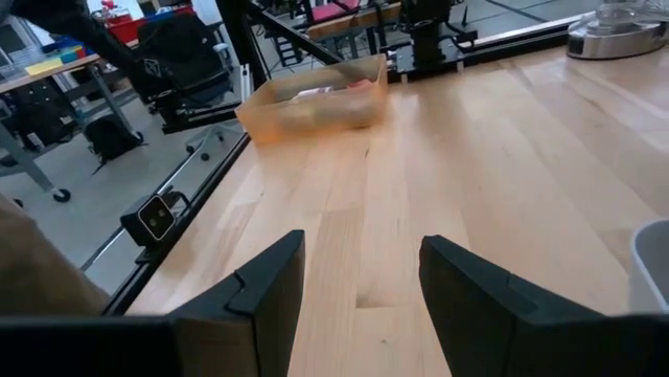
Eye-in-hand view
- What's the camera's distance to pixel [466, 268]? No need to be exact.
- about 8 centimeters
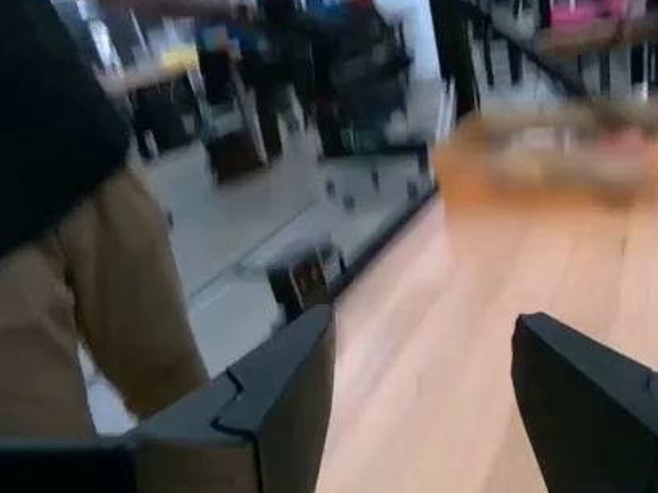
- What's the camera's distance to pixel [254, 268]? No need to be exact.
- about 272 centimeters
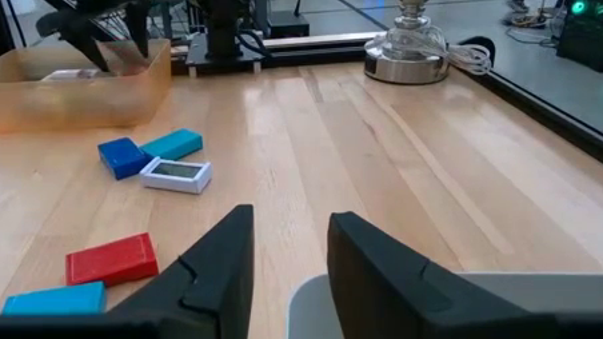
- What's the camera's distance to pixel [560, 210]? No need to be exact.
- about 38 centimeters
